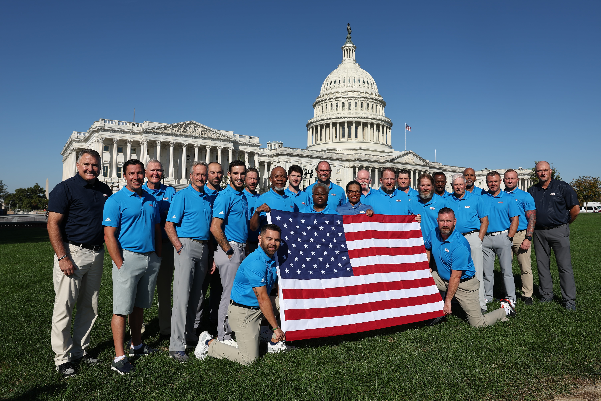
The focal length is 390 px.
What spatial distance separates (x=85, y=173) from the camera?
5.31 m

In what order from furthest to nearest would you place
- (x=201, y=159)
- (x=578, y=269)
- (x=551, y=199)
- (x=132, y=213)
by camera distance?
1. (x=201, y=159)
2. (x=578, y=269)
3. (x=551, y=199)
4. (x=132, y=213)

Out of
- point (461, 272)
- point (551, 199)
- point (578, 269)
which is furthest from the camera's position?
point (578, 269)

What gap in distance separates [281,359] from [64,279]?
3.09m

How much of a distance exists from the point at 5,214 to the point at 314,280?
291ft

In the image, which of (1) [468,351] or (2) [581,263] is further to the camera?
(2) [581,263]

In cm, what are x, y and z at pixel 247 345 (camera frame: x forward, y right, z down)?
(525, -72, 197)

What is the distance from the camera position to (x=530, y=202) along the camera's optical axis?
8.34 metres

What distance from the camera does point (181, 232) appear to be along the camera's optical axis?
575 cm

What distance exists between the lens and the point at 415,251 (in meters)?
7.26

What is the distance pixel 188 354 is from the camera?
5.73 meters

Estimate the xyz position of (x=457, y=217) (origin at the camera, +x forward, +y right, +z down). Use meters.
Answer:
(7.75, 3.14, 0.34)

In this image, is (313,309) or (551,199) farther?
(551,199)

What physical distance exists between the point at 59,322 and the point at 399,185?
6921 mm

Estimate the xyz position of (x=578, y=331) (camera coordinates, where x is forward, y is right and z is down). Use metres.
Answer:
(6.16, 4.42, 2.09)

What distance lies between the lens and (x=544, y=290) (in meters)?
8.38

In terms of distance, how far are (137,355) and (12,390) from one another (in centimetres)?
148

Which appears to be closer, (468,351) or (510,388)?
(510,388)

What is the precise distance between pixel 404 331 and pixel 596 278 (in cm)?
722

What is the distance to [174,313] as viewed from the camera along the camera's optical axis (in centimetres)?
564

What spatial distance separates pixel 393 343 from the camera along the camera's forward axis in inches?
229

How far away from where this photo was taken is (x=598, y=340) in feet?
19.1

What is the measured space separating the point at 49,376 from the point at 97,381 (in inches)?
27.0
